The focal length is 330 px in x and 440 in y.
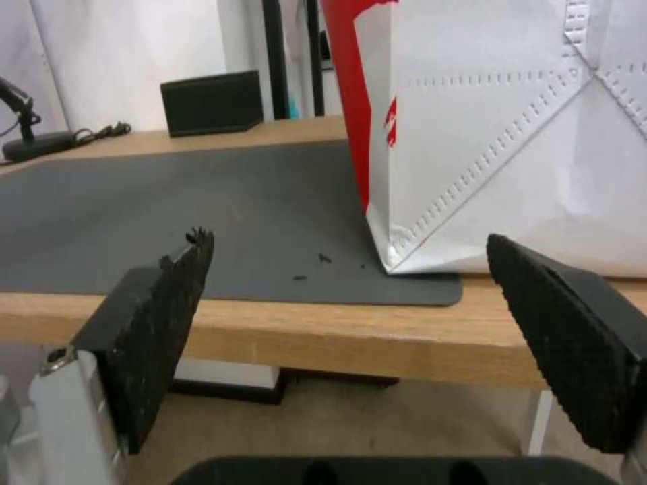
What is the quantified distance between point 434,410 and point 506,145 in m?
1.075

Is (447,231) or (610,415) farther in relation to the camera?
(447,231)

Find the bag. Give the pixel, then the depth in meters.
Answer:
(505, 135), 0.194 meters

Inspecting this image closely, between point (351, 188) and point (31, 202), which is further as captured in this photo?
point (31, 202)

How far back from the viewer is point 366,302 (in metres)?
0.231

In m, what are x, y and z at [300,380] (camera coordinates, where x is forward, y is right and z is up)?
(1.269, -0.089, -0.402)

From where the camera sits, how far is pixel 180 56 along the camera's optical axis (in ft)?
2.833

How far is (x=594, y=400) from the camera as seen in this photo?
77 mm

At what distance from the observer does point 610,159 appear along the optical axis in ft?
0.609

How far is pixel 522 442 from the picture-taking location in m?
0.992

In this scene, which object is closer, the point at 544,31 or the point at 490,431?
the point at 544,31

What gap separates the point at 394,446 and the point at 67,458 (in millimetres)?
1115

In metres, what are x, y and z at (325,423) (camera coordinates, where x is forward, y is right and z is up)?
(1.125, 0.006, -0.469)

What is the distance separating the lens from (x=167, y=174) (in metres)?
0.551

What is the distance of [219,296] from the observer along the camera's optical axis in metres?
0.261

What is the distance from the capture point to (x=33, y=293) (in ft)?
1.002

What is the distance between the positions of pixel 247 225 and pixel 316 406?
3.076 feet

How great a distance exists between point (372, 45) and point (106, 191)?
483 mm
